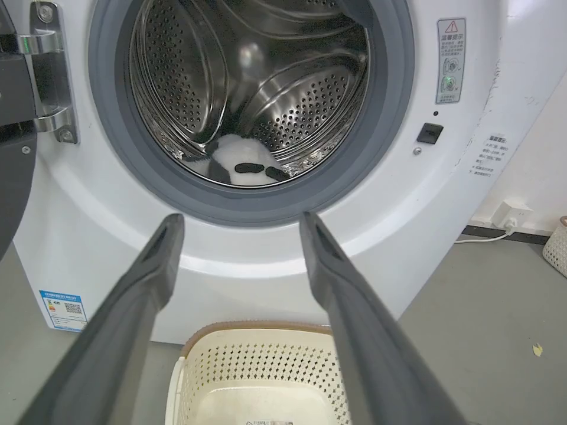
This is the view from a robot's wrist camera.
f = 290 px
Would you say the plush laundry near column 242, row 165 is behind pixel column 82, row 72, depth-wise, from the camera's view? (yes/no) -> yes
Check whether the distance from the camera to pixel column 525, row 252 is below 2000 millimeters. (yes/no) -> yes
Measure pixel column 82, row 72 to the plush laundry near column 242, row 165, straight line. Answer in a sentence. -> The distance is about 270 millimeters.
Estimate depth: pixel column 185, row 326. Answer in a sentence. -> It's roughly 481 millimeters from the lens.
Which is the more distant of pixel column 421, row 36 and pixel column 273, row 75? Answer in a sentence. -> Pixel column 273, row 75 is further.
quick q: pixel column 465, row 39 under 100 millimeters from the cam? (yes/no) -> no
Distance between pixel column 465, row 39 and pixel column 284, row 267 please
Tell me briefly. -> ~334 millimeters
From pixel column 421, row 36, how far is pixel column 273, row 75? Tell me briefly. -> Somewhere around 427 millimeters.
